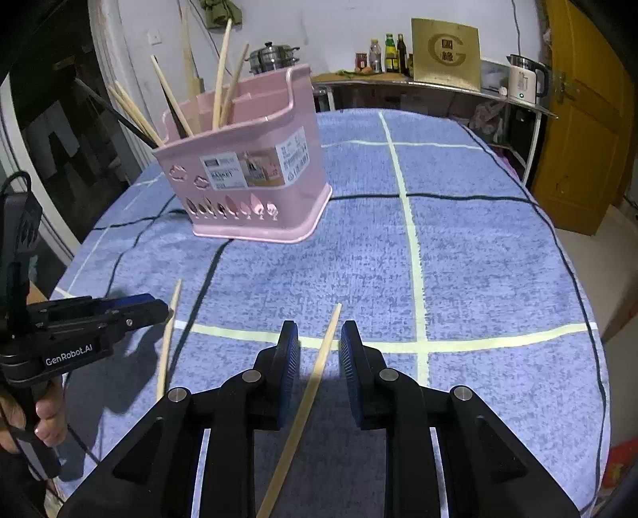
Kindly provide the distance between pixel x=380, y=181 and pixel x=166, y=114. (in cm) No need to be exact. 25
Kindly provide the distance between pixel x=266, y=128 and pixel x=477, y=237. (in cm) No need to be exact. 18
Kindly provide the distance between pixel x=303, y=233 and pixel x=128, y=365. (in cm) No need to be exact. 20
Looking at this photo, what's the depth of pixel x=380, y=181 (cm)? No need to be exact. 25
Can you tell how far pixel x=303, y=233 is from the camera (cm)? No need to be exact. 21
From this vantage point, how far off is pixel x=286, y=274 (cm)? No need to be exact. 19
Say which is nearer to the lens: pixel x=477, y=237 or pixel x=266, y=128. pixel x=266, y=128
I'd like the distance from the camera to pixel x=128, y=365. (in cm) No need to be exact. 15
